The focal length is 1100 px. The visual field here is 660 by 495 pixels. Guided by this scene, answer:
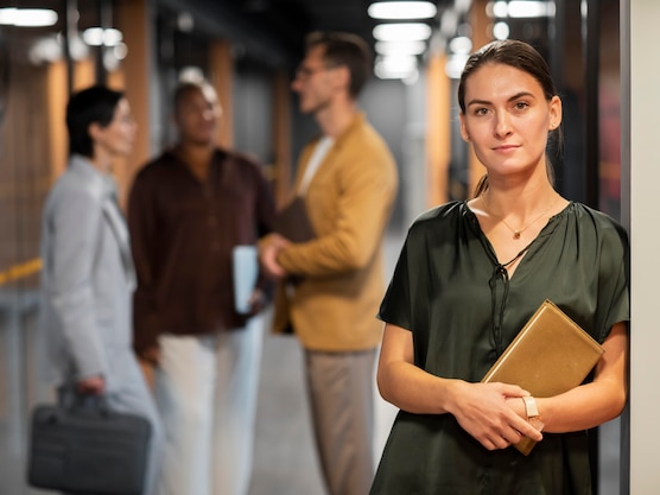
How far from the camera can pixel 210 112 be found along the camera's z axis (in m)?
4.33

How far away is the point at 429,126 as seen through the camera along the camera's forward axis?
1672 centimetres

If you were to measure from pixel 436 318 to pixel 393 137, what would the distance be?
2225 centimetres

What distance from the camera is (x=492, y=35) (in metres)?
5.60

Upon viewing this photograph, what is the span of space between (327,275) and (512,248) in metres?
1.98

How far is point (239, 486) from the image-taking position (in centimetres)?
439

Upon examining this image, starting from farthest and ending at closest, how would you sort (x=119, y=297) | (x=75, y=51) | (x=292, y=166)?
1. (x=292, y=166)
2. (x=75, y=51)
3. (x=119, y=297)

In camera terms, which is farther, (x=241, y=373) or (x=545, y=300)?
(x=241, y=373)

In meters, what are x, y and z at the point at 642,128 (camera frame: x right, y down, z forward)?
(0.53, -0.20, 1.85)

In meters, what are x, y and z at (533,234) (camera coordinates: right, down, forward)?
(0.34, -0.02, 1.83)

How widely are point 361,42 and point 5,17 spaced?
1501mm

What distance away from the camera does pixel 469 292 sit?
1.83 metres

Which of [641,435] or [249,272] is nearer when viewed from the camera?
[641,435]

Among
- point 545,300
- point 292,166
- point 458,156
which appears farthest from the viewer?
point 292,166

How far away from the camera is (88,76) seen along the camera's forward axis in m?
5.79

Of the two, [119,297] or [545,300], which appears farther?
[119,297]

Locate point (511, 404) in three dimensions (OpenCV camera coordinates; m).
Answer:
(0.29, 0.25, 1.75)

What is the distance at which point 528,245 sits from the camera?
1.82 metres

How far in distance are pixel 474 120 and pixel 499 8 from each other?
136 inches

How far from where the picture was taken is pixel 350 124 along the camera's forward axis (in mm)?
3783

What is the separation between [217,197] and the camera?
4311 mm

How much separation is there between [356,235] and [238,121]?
9164 mm

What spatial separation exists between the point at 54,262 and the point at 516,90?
2.25m
